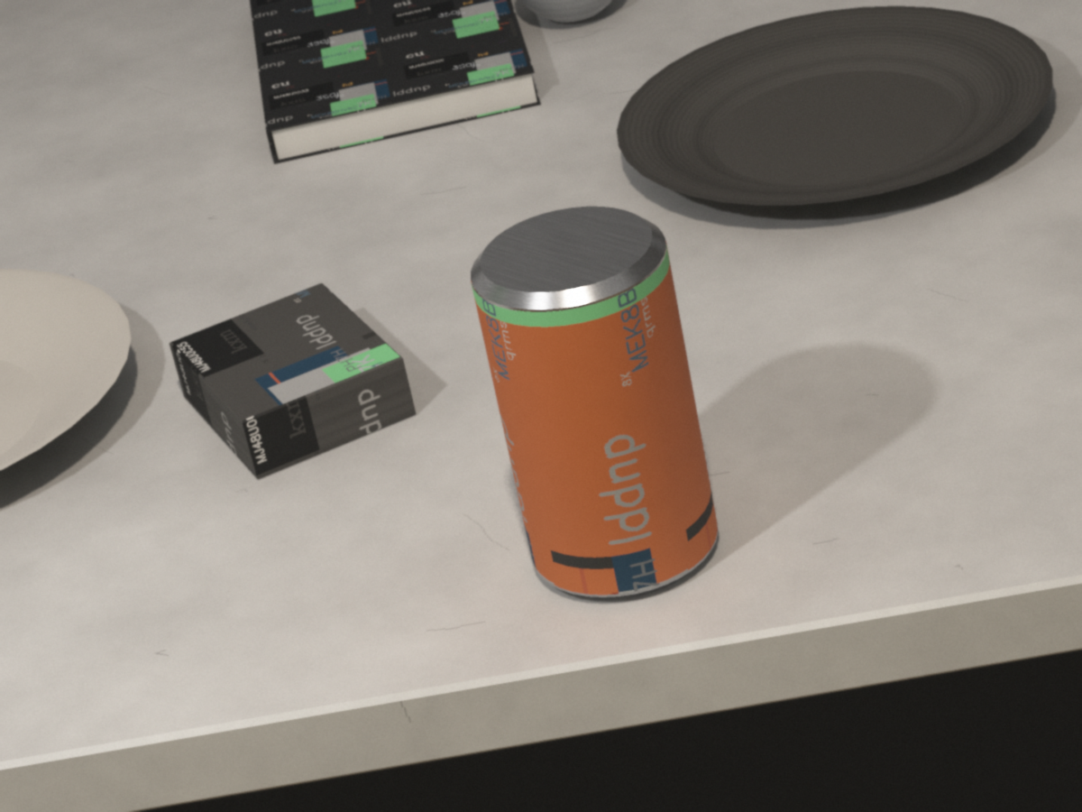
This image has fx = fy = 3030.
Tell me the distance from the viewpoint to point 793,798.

202 centimeters.

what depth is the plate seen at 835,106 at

133 centimeters.

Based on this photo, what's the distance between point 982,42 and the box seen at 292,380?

37 centimeters.

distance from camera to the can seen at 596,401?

100 centimeters.

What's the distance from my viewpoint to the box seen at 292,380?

116 centimeters.

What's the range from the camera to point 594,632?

103 centimeters.

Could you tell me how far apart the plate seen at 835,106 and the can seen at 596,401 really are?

37 centimeters.

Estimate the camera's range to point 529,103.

140 centimeters.

